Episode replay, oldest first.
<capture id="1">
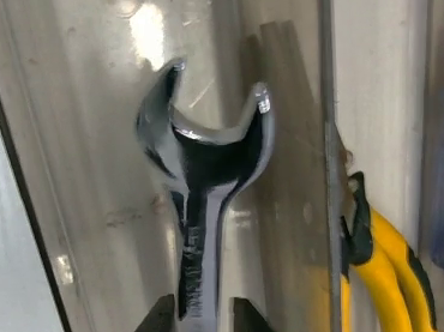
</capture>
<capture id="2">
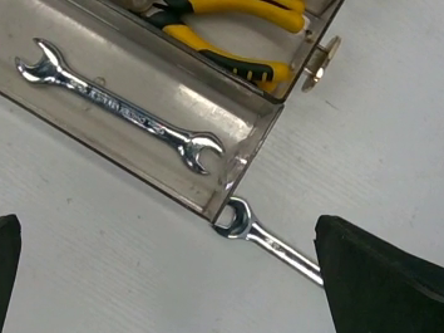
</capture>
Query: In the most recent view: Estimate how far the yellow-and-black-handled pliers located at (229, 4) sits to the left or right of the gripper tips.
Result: 4.1 centimetres right
